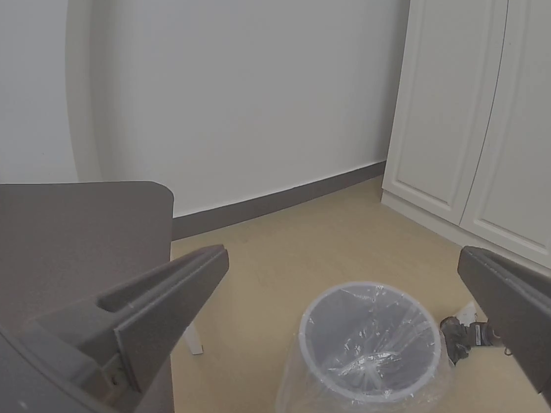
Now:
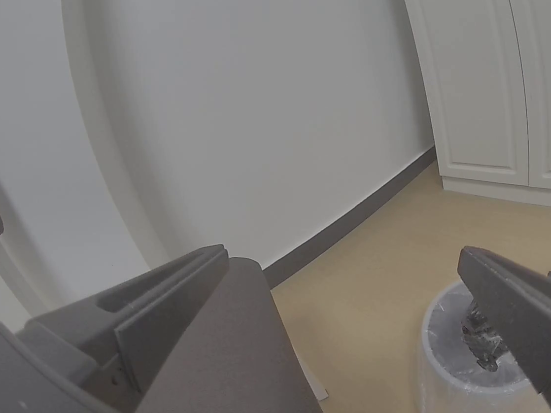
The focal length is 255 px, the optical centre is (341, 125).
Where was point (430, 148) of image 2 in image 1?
[381, 161]
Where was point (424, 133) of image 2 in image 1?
[381, 145]
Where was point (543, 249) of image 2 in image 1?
[449, 285]
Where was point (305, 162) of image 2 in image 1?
[258, 129]
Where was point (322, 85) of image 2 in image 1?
[301, 63]
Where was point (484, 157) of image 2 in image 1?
[426, 186]
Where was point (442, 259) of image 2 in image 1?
[353, 264]
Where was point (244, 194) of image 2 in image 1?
[190, 137]
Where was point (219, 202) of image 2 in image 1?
[164, 136]
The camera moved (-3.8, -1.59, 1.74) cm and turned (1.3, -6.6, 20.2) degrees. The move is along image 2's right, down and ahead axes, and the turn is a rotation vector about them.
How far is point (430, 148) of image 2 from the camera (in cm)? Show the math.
Match in image 1: (381, 161)
Lens distortion: small
With the camera's turn undone = (381, 161) rotated by (-1.3, 6.6, -20.2) degrees = (423, 146)
Shift in x = 423 - 430 = -7 px, too small to triangulate
Depth by eye ~ 144.2 cm
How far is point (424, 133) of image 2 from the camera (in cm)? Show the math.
Match in image 1: (381, 145)
Lens distortion: small
With the camera's turn undone = (381, 145) rotated by (-1.3, 6.6, -20.2) degrees = (417, 131)
Shift in x = 417 - 424 = -7 px, too small to triangulate
Depth by eye ~ 140.6 cm
